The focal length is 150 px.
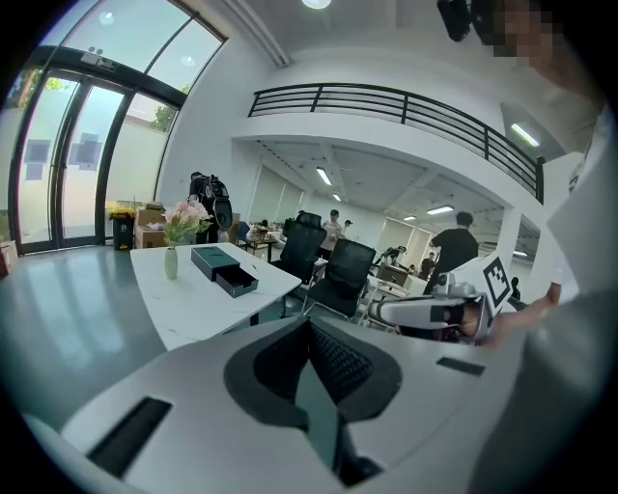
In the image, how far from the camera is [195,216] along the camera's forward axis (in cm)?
44.7

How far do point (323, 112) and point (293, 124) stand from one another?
59.9 centimetres

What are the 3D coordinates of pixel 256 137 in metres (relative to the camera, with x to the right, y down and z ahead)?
(-1.019, -2.131, 2.407)

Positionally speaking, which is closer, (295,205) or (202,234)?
(202,234)

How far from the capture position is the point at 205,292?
1.563ft

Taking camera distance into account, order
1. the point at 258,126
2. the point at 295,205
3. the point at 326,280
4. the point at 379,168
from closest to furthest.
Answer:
1. the point at 326,280
2. the point at 258,126
3. the point at 379,168
4. the point at 295,205

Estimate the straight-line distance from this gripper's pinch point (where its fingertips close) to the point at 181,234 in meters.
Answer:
0.573

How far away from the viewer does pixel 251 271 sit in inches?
30.40

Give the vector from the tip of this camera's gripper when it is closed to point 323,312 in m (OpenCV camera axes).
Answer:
(0.208, 0.861, 1.766)

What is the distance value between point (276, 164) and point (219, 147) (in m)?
2.012

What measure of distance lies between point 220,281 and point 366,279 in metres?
1.409

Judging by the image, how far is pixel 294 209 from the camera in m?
5.818

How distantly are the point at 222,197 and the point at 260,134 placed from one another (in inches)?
58.11

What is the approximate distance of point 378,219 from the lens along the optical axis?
466.4 cm

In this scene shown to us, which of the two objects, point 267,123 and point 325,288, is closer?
point 325,288

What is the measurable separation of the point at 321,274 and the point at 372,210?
3.587m

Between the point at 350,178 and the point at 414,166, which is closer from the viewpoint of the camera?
the point at 414,166

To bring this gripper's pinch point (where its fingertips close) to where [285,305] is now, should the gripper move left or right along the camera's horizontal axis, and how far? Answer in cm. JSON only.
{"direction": "left", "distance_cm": 26.8}

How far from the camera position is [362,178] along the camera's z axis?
12.383 feet

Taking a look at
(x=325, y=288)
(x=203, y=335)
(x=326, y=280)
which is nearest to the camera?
(x=203, y=335)

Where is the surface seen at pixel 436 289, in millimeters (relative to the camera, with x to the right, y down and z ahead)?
(199, 69, 177)

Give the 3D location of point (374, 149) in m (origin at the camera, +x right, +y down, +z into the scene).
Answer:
(0.981, -1.432, 1.829)

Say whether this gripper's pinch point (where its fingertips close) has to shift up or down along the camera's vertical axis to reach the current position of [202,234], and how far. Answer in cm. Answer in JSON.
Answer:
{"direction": "up", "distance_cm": 21.5}

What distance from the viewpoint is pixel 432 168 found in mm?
1620

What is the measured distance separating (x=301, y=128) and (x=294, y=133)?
0.136 m

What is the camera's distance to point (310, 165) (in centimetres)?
390.0

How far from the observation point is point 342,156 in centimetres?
288.4
